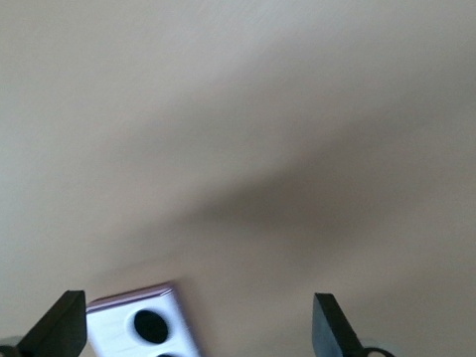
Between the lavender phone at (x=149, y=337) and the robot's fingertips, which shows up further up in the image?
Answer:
the robot's fingertips
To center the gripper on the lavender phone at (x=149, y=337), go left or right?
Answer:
left
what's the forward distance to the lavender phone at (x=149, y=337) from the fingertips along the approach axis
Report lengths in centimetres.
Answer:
11.3
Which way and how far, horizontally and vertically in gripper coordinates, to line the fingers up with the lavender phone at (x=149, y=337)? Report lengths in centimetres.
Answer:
left by 4.6, down by 8.3
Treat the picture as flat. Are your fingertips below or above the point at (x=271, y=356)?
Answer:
above
